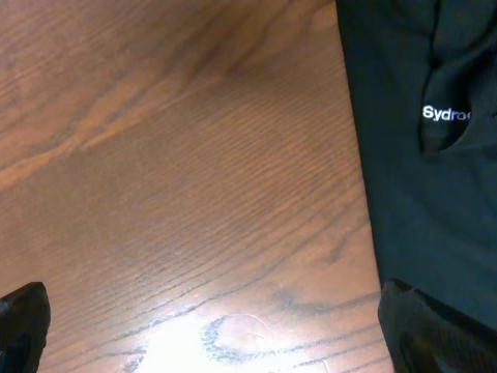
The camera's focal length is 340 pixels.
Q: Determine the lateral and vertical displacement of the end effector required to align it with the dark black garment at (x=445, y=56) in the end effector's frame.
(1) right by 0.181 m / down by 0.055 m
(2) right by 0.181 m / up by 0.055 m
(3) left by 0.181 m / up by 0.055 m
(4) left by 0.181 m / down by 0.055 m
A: 2
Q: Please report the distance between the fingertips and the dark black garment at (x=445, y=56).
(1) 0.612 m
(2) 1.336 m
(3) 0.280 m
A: 3
